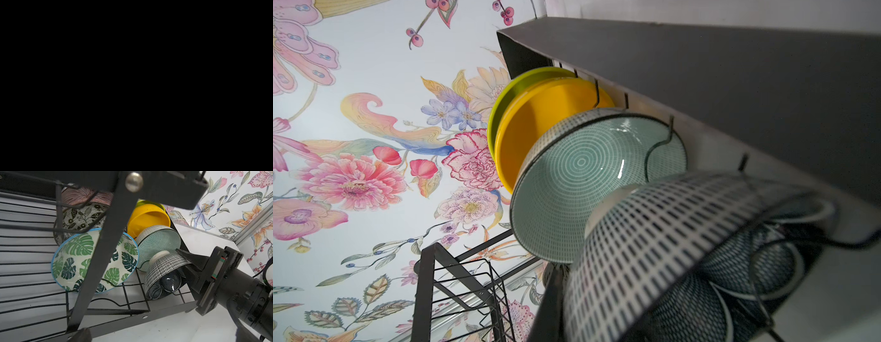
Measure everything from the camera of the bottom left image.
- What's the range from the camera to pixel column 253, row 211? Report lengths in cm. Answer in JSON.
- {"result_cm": 60.4}
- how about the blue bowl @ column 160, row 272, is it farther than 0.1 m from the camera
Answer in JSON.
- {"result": true}
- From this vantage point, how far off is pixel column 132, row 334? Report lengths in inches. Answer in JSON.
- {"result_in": 10.6}
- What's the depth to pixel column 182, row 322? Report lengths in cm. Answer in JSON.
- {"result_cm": 31.5}
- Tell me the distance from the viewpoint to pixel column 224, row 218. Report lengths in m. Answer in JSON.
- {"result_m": 0.632}
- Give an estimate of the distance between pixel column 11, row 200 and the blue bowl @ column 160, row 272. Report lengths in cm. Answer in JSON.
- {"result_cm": 30.9}
